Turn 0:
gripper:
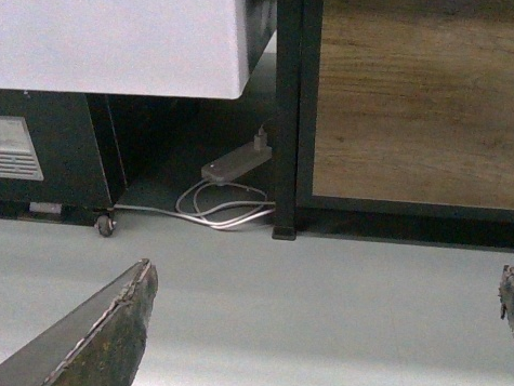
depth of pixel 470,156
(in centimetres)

Pixel 470,156 sits 78 centimetres from the camera.

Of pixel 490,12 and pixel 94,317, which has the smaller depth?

Of pixel 490,12 and pixel 94,317, the camera is closer to pixel 94,317.

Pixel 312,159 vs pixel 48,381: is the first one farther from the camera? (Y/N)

Y

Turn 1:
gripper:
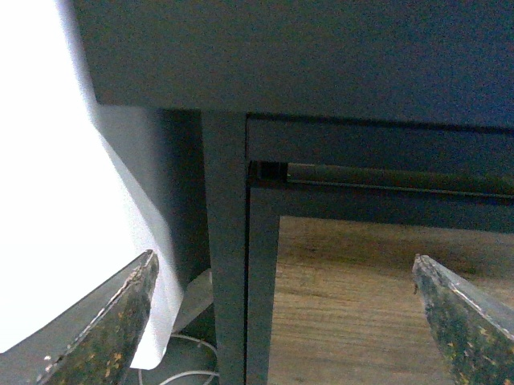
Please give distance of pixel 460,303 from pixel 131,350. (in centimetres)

Pixel 131,350 lies at a distance from pixel 460,303 of about 9 centimetres.

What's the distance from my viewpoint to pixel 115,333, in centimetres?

Pixel 115,333 lies at roughly 8 centimetres from the camera.

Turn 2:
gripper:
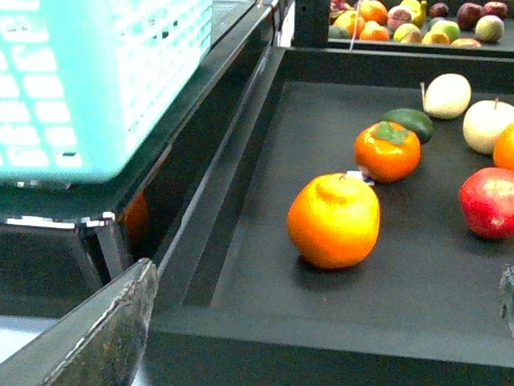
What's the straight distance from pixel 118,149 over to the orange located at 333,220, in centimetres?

Straight-line distance, pixel 118,149 to the orange located at 333,220: 24 centimetres.

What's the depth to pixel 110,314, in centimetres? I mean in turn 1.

Along the camera's viewing axis, pixel 110,314 is 7 centimetres out.

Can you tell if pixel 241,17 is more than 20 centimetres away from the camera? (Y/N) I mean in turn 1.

N

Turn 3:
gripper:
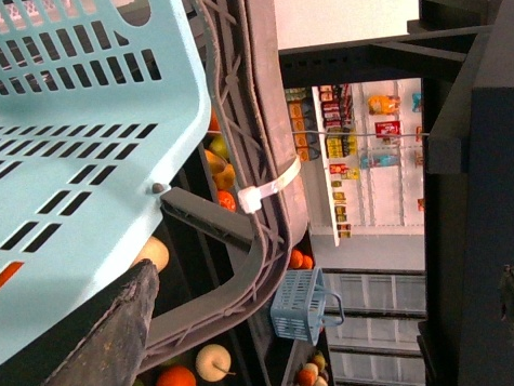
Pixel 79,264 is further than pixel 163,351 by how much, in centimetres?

The range offset of pixel 79,264 beyond pixel 163,351 is 4 centimetres.

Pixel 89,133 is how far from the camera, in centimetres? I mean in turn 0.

Pixel 89,133 is at a depth of 90 centimetres.

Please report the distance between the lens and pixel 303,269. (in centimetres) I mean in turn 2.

The photo places pixel 303,269 at a depth of 46 centimetres.

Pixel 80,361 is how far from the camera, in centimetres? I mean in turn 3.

The distance between the lens and pixel 80,361 is 7 centimetres.

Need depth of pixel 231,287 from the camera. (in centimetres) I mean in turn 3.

The depth at pixel 231,287 is 18 centimetres.

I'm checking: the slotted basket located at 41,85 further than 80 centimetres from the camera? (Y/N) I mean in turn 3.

N

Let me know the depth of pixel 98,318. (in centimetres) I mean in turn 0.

Along the camera's viewing axis, pixel 98,318 is 8 centimetres out.

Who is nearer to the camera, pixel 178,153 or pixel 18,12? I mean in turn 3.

Checking pixel 178,153 against pixel 18,12, the one with less depth is pixel 178,153.

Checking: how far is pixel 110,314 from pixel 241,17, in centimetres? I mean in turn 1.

distance from pixel 110,314 to pixel 241,17 is roughly 14 centimetres

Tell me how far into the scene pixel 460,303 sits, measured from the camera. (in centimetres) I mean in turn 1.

The photo places pixel 460,303 at a depth of 8 centimetres.

